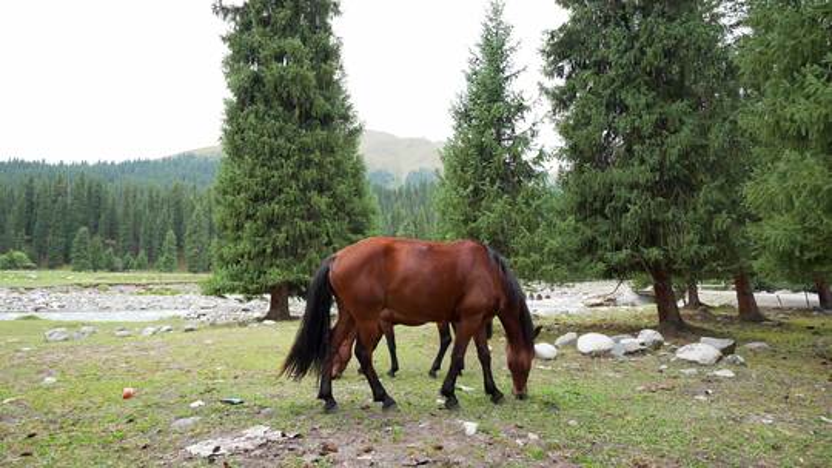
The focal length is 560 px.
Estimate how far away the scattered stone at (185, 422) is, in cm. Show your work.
Opposite edges: (170, 424), (199, 420)
Actual size ≈ 30.0 cm
Size in pixels = √((199 − 170)² + (424 − 420)²) = 29 px
Distance from the camera = focal length × actual size / size in pixels = 560 × 30.0 / 29 = 579.3 cm
